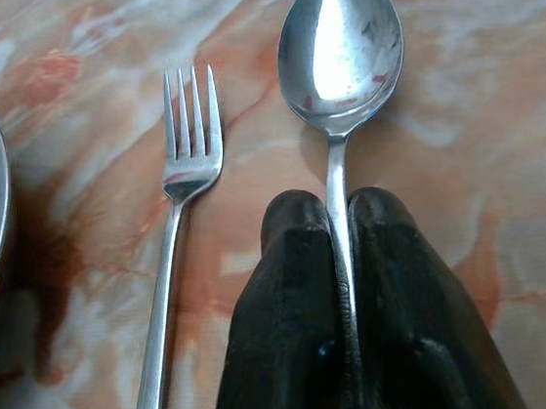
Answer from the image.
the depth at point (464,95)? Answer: Around 4.9 in.
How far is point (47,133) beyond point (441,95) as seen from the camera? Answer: Around 2.0 in.
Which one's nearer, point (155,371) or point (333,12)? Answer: Point (155,371).
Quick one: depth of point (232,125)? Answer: Around 5.6 in.
